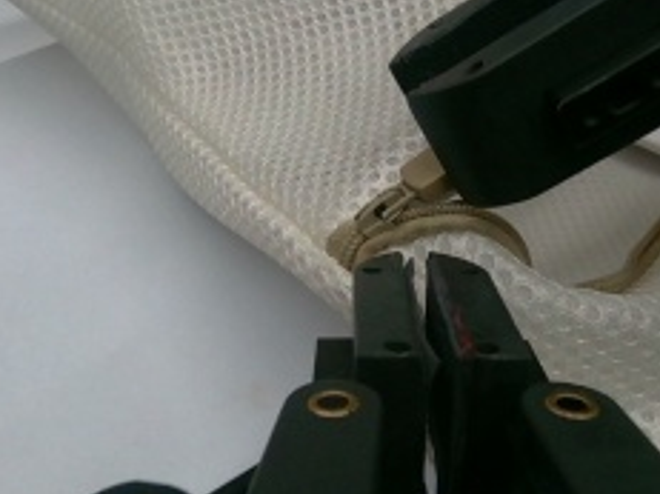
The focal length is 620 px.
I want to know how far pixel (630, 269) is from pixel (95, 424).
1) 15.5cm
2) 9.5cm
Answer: 1)
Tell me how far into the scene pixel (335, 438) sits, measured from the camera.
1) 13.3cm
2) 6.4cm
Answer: 2)
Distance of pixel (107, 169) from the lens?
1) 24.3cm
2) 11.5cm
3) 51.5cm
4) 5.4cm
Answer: 1)
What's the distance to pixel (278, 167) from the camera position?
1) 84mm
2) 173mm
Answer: 2)
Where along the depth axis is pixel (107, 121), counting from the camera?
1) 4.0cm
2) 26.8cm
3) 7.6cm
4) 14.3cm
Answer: 2)
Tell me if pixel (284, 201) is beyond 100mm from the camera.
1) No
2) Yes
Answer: 2)
